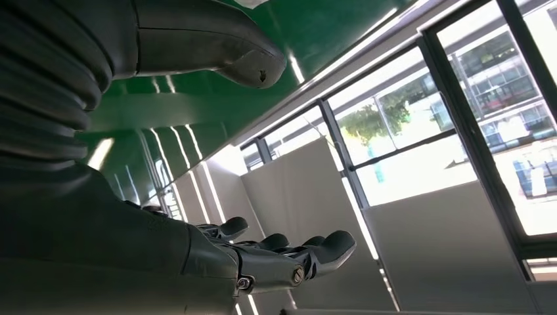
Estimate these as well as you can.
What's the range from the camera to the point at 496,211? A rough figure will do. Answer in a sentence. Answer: The camera is separated from the point at 496,211 by 2.32 m.
